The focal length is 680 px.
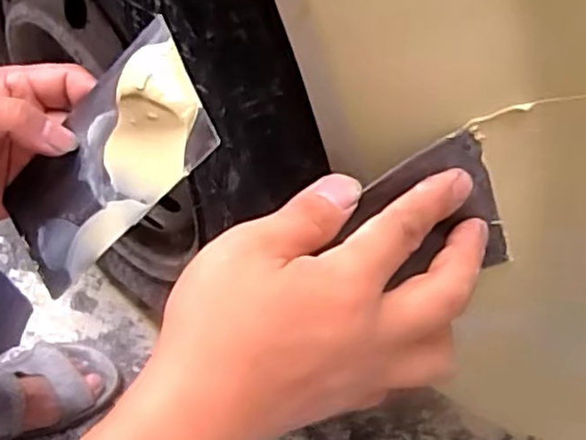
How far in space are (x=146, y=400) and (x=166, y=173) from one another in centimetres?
12.0

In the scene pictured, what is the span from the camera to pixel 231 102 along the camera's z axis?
0.43 meters

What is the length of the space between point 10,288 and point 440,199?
0.46m

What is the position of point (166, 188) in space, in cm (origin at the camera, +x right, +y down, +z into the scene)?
(-6.1, -1.5, 32.4)

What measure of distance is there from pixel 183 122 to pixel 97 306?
61.1 centimetres

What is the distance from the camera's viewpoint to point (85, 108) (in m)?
0.35

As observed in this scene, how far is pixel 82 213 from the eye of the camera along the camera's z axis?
344 mm

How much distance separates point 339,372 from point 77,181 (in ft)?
0.57

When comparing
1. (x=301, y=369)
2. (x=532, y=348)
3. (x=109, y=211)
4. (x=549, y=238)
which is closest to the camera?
(x=301, y=369)

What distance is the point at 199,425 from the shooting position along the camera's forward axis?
0.24 metres

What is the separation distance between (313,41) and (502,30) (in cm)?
8.2

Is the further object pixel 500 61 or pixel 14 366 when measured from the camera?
pixel 14 366

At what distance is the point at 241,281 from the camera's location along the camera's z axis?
0.833 ft

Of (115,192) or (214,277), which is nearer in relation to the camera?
(214,277)

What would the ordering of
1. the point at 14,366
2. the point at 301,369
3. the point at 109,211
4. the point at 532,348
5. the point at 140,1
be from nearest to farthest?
the point at 301,369, the point at 109,211, the point at 532,348, the point at 140,1, the point at 14,366

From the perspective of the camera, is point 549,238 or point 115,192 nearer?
point 549,238

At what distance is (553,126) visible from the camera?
0.28 m

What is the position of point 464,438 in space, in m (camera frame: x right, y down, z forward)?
(0.209, 0.269, 0.845)

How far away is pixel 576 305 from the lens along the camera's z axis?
0.32 m

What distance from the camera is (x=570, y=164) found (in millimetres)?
283

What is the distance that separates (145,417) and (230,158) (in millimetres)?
244

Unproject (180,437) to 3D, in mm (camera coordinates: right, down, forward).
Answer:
(-40, 78, 237)

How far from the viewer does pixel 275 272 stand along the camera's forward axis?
0.836 ft
